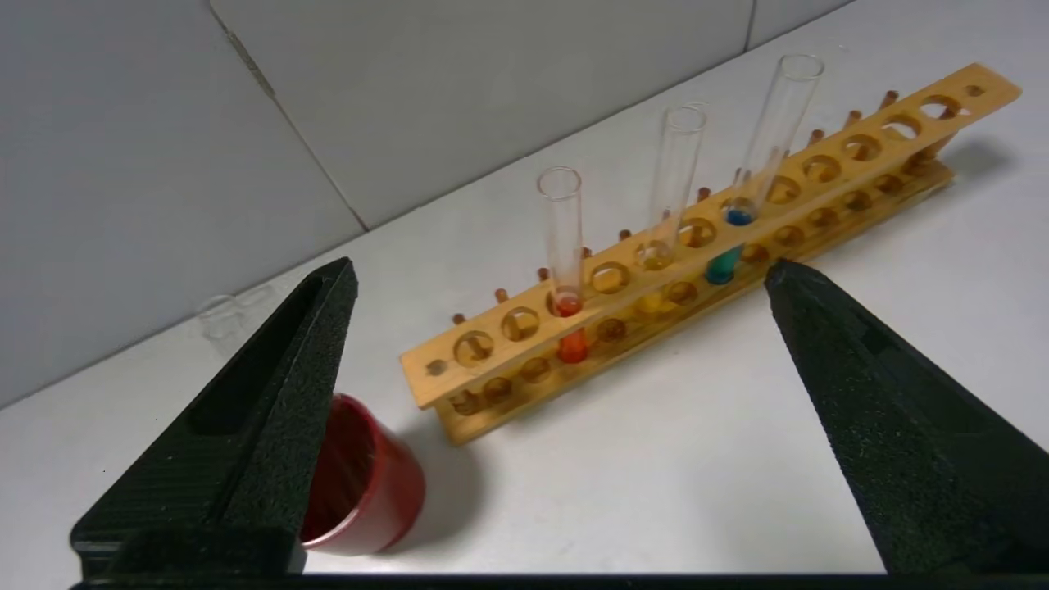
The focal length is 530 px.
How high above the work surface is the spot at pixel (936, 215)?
The spot at pixel (936, 215) is 0.00 m above the work surface.
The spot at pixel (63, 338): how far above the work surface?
The spot at pixel (63, 338) is 0.04 m above the work surface.
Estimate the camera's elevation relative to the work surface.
The camera is 0.35 m above the work surface.
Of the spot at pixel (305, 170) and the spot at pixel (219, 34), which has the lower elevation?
The one that's lower is the spot at pixel (305, 170).
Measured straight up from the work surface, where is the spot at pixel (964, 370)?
The spot at pixel (964, 370) is 0.00 m above the work surface.
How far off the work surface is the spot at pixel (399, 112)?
The spot at pixel (399, 112) is 0.10 m above the work surface.
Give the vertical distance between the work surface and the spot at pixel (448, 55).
Relative to the work surface, the height of the spot at pixel (448, 55) is 0.13 m.
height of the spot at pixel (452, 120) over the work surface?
The spot at pixel (452, 120) is 0.07 m above the work surface.
